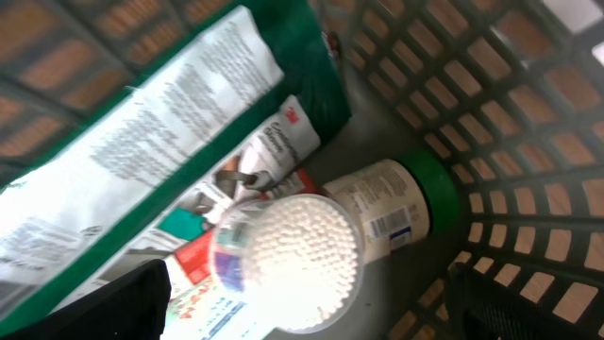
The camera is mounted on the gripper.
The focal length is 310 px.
The axial distance from the jaws to the green lid at [428, 173] is 0.127 m.
Measured left/right from the fingertips, the green lid at [428, 173] sits 0.091 m to the right.
